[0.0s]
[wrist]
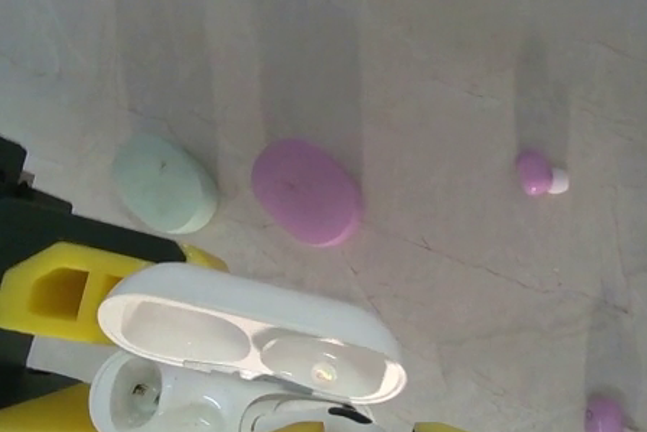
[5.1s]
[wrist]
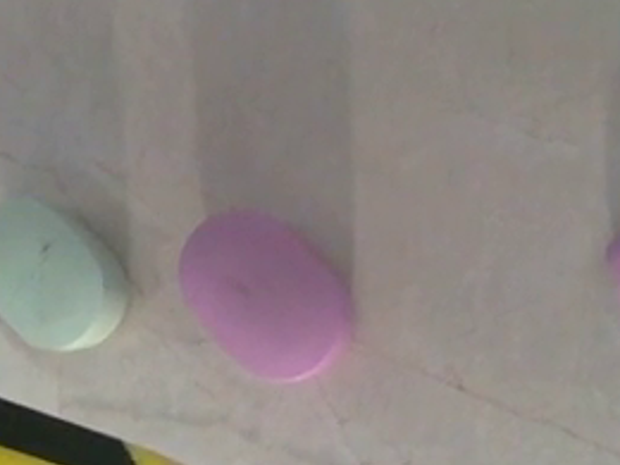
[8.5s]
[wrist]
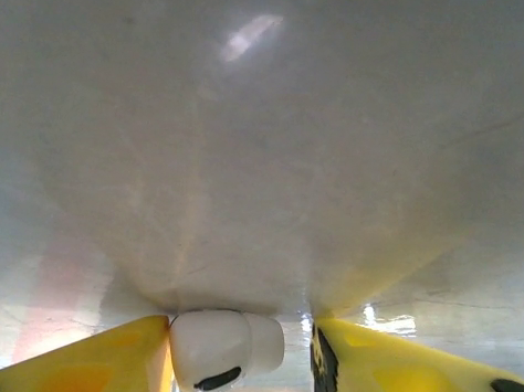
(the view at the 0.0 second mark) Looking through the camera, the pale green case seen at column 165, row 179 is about 29.3 cm away.
